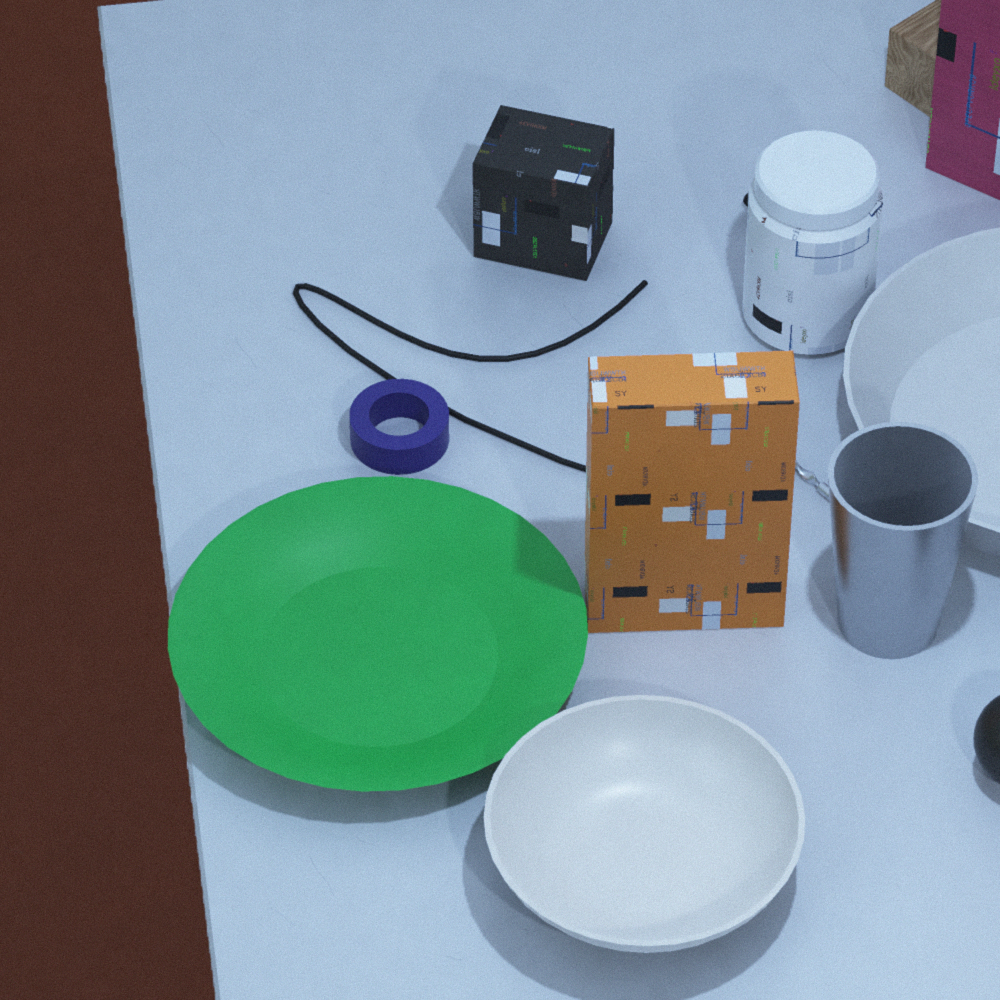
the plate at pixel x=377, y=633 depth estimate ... 2.07 meters
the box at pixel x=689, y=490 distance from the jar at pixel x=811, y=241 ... 0.21 meters
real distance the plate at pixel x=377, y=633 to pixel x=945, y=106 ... 0.47 meters
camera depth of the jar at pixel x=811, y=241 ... 2.14 meters
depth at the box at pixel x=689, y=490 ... 2.00 meters
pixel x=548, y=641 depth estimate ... 2.05 meters
